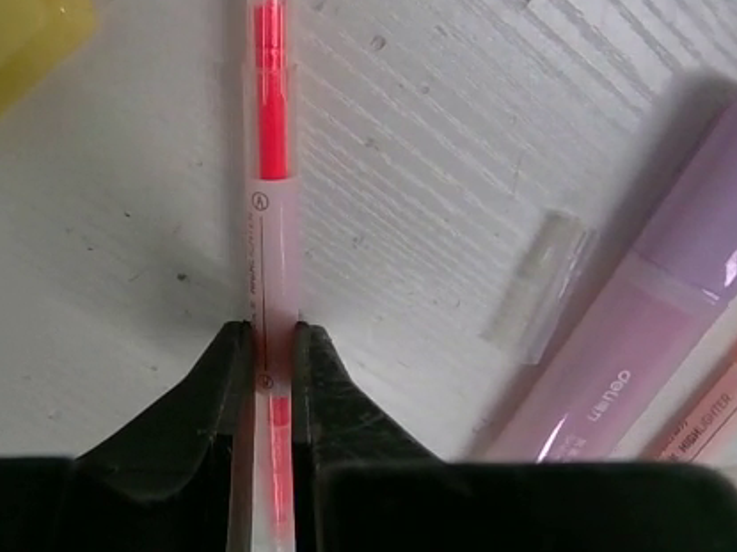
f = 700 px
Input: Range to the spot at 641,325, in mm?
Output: 152
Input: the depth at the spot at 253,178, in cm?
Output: 13.4
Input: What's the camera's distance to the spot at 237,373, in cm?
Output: 11.2
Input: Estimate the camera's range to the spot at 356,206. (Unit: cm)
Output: 14.5
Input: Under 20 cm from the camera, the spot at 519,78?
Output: Yes.
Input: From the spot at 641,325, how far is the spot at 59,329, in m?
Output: 0.125
